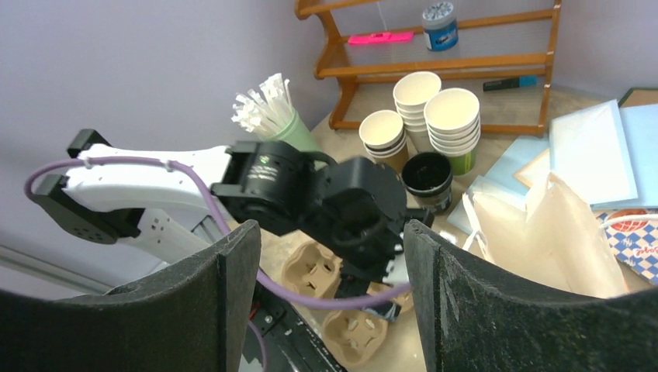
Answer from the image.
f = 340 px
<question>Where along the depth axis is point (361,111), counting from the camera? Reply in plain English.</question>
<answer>It's roughly 907 mm from the lens.</answer>
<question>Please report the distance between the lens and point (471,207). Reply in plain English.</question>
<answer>I'd estimate 355 mm.</answer>
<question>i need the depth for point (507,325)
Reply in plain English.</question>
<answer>Point (507,325) sits about 61 mm away.</answer>
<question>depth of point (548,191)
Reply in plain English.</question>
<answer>Looks like 343 mm.</answer>
